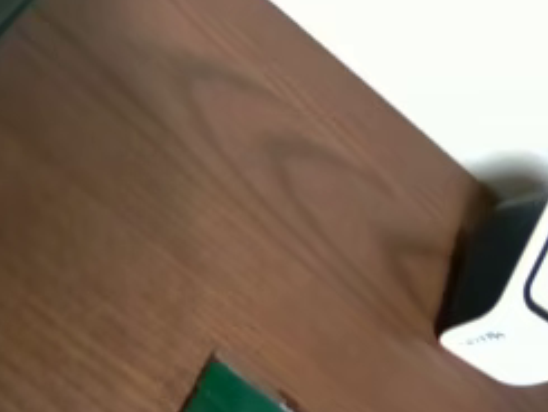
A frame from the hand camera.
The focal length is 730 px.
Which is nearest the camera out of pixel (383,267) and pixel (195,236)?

pixel (195,236)

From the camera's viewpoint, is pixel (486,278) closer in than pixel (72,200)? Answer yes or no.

no

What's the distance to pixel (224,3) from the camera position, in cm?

approx. 51.5 cm

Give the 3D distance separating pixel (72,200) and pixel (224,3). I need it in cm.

approx. 19.1 cm

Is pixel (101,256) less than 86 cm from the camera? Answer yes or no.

yes

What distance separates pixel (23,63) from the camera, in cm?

approx. 41.1 cm

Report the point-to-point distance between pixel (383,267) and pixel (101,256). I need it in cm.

approx. 21.5 cm

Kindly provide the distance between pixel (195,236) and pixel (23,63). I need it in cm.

approx. 14.5 cm

